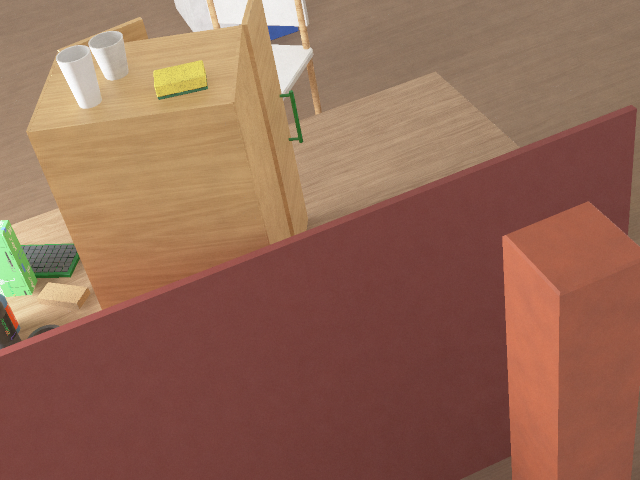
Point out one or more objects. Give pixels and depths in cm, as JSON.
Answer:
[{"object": "cup", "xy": [110, 54], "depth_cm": 188.0}, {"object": "box", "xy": [63, 295], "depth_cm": 250.3}]

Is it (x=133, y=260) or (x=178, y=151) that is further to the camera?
(x=133, y=260)

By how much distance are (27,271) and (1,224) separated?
16.0cm

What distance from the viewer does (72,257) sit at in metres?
2.632

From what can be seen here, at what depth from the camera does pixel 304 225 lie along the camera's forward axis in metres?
2.557

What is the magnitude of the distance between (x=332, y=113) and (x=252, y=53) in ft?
3.149

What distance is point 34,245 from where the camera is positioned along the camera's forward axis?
2699mm

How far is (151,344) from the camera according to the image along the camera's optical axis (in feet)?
6.433

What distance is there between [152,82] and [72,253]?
900 mm

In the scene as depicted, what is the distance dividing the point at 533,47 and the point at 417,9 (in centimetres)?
72.2

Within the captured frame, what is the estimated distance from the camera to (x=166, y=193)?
192.2cm

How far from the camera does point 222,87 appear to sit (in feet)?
6.026

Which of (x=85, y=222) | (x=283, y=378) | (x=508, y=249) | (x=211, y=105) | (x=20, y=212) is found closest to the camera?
(x=508, y=249)

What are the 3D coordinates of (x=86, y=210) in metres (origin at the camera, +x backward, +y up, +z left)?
(-1.947, 0.060, 0.478)

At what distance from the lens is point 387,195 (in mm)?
2650

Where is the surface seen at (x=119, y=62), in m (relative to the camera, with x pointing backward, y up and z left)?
(-1.902, 0.355, 0.401)

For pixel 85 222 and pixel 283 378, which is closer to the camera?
pixel 85 222

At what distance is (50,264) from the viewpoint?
262.2cm
